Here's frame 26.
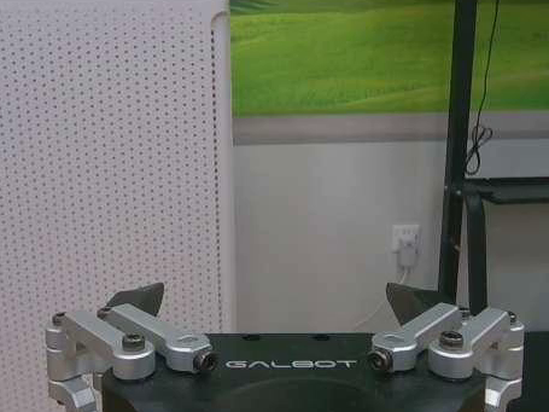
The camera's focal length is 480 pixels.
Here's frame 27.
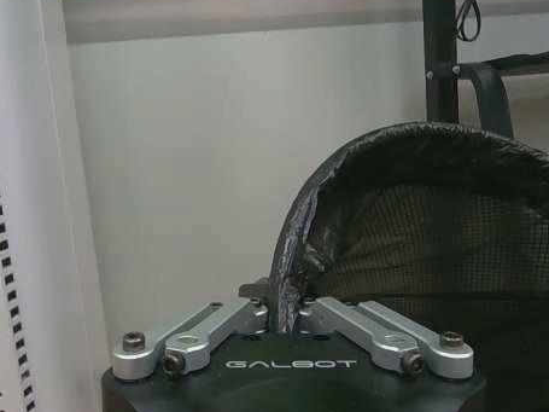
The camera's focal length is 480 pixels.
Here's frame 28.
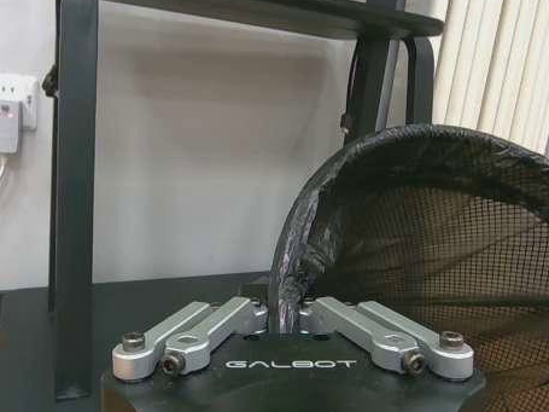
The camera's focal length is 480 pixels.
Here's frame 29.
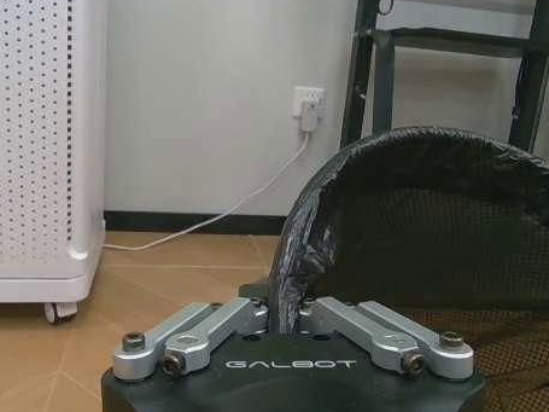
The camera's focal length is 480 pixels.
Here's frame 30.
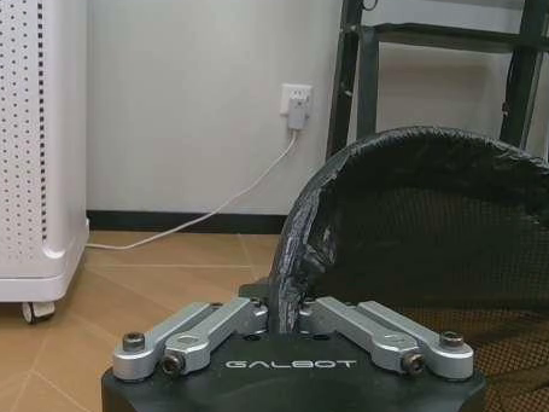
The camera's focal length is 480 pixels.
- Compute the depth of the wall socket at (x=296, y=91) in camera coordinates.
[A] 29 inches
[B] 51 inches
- B
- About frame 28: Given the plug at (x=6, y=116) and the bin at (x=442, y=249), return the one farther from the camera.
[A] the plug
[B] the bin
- A
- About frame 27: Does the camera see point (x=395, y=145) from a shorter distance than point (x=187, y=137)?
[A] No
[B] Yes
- B
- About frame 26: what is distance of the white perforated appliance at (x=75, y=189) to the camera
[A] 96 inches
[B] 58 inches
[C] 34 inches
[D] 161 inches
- C
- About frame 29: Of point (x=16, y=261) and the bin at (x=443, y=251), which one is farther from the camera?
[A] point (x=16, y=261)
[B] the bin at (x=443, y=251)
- A
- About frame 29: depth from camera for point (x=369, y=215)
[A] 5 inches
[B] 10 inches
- B
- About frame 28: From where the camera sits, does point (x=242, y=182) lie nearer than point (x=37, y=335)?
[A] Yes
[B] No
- B
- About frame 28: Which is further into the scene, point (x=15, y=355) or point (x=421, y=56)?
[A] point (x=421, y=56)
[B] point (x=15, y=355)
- A
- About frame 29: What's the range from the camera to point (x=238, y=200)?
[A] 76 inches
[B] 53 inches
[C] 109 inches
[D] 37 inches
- B
